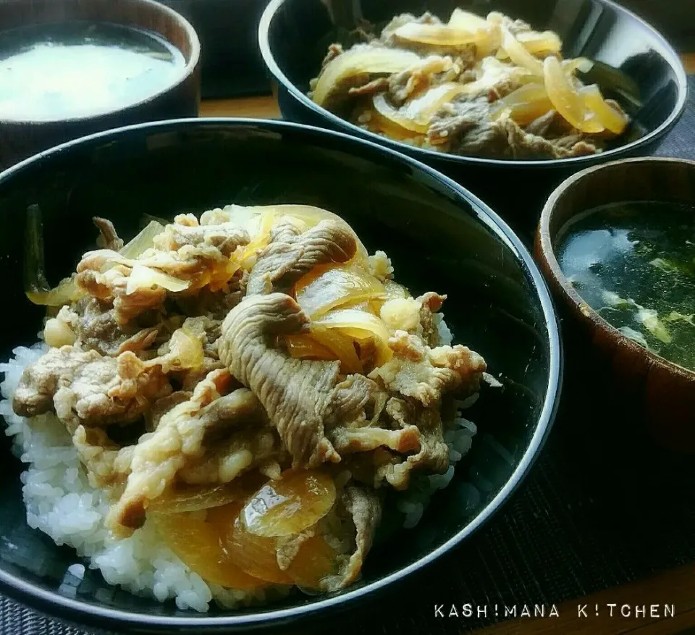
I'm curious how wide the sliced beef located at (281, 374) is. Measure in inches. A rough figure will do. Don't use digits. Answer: One inch
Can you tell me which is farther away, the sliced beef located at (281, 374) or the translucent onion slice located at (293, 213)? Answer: The translucent onion slice
